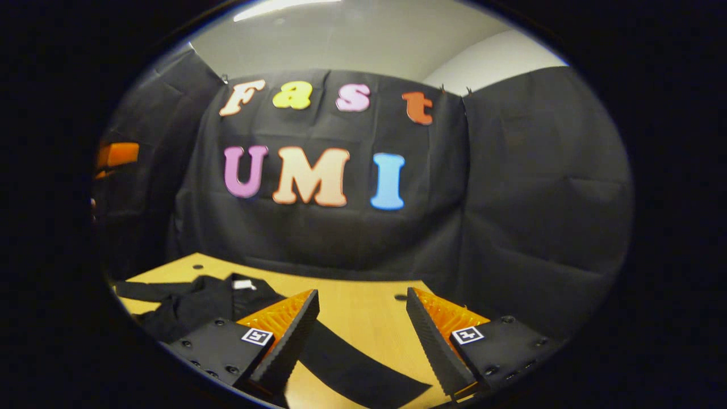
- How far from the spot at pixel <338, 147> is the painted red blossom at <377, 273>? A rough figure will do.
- Painted red blossom not found
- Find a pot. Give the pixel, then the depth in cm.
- Not in view
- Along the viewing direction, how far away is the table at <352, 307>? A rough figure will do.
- 54 centimeters
